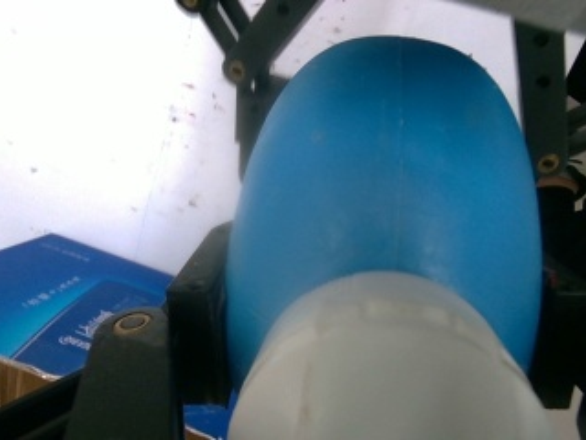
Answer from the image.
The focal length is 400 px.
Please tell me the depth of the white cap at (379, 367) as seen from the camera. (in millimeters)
Looks like 48 mm.
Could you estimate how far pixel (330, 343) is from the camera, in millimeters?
That's 51 mm.
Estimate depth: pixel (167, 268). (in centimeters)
It's 39.4 cm away.
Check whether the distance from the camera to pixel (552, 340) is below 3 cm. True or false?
false
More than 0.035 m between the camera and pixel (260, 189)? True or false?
true
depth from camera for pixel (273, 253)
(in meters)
0.072 m, roughly.
